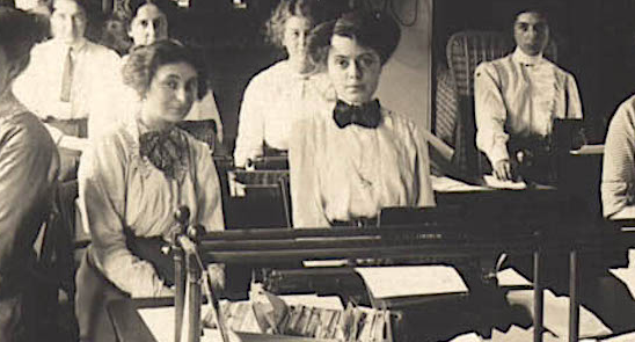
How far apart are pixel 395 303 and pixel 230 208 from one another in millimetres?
1096

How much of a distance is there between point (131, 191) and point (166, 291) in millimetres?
270

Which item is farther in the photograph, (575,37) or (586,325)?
(575,37)

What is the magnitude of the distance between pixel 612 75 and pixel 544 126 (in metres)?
0.30

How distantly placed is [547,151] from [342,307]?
204 centimetres

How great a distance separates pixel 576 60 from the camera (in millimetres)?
4191

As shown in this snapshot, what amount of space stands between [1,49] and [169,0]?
2.89ft

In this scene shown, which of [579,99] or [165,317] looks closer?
[165,317]

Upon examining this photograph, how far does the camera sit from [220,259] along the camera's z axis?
6.23ft

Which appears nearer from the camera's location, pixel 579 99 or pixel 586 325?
pixel 586 325

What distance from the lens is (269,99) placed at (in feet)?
12.3

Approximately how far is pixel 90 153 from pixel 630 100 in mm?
1792

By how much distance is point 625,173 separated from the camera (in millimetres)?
3846

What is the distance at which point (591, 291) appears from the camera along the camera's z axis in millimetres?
2742

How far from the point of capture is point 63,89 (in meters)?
3.11

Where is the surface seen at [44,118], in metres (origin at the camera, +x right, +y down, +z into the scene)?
(-0.71, -0.14, 3.09)

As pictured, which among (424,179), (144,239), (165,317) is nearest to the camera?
(165,317)

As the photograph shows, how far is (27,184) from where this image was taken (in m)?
2.74

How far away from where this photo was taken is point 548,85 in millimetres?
4167

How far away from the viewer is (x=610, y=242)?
2171mm

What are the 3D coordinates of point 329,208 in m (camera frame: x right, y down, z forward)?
(0.04, 0.11, 3.56)

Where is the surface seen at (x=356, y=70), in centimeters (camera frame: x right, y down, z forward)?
(12, -30, 362)

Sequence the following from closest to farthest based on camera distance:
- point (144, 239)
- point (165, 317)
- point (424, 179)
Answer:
point (165, 317)
point (144, 239)
point (424, 179)
